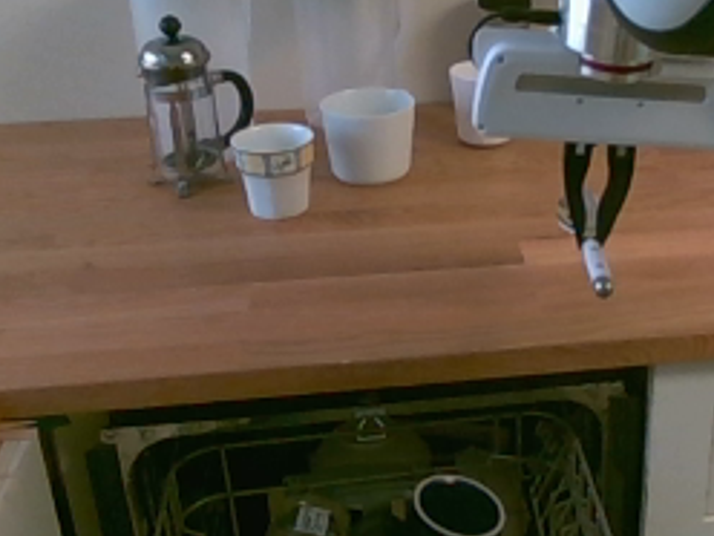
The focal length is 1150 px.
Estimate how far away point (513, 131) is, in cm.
86.3
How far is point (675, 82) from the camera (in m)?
0.844
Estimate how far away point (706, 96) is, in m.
0.850
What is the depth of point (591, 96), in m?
0.848
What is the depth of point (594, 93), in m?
0.847
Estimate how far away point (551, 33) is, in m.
0.837
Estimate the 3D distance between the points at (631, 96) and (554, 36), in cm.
7.2
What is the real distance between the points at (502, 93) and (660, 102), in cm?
11.7
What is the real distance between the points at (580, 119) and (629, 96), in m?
0.040
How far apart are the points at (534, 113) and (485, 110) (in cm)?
3.6
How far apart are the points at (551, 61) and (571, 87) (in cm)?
2.7
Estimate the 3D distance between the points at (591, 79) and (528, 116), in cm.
5.5
